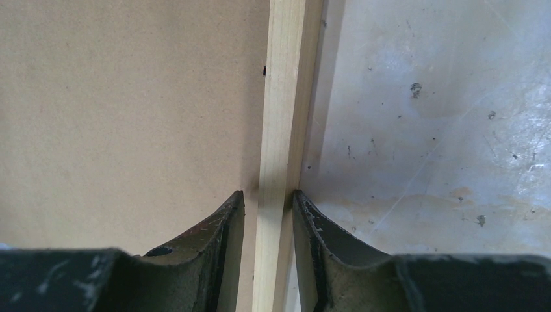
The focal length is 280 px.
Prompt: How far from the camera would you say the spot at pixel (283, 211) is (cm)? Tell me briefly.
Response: Measured from the camera, the spot at pixel (283, 211) is 14.2 cm away.

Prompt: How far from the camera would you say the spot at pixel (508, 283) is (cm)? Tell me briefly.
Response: Measured from the camera, the spot at pixel (508, 283) is 3.1 cm away.

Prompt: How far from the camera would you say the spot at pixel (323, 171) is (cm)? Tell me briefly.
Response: Measured from the camera, the spot at pixel (323, 171) is 13.7 cm away.

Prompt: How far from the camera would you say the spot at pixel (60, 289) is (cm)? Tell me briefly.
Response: Measured from the camera, the spot at pixel (60, 289) is 3.1 cm away.

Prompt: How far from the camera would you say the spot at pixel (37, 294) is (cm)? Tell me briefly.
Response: Measured from the camera, the spot at pixel (37, 294) is 3.0 cm away.

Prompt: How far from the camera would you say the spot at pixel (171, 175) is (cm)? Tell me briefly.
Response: Measured from the camera, the spot at pixel (171, 175) is 18.5 cm away.

